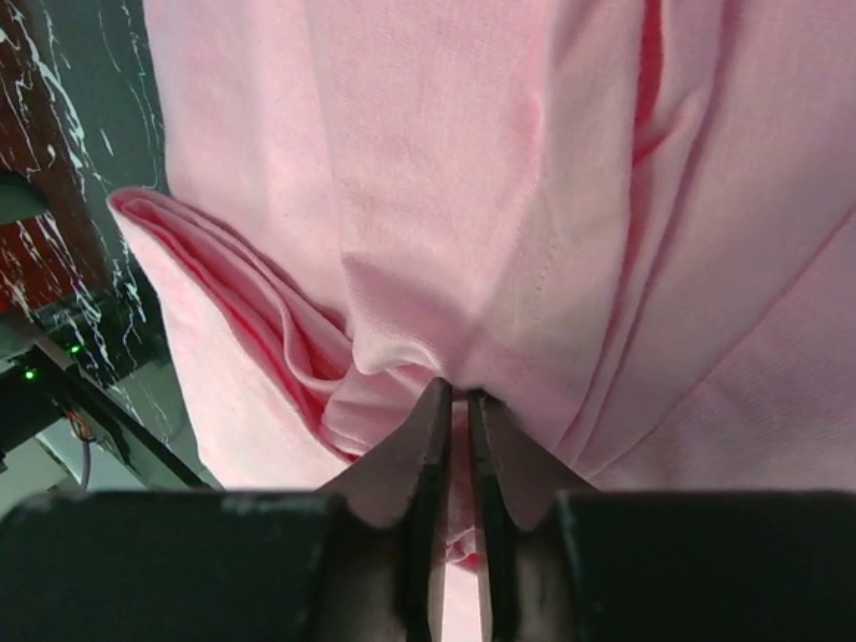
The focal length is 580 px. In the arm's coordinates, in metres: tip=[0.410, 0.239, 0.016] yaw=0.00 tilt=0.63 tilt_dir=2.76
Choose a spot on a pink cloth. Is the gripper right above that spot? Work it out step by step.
Pink cloth: at (612, 189)
Where the gripper would land: (458, 387)
Error right in the picture ≈ 0.033 m
Error up in the picture ≈ 0.064 m
Picture right, in the arm's axes = (cos(yaw), sin(yaw)) = (cos(0.00), sin(0.00)) = (1.000, 0.000)
Picture up, in the arm's axes = (-sin(yaw), cos(yaw)) = (0.000, 1.000)
Move = error right × picture right + error up × picture up = 0.033 × (1.000, 0.000) + 0.064 × (0.000, 1.000) = (0.033, 0.064) m
New position = tip + move = (0.410, 0.239) + (0.033, 0.064) = (0.443, 0.303) m
Distance to move = √(0.033² + 0.064²) = 0.072 m
Lined up (within 0.02 m)? 0.072 ≥ 0.02, so no
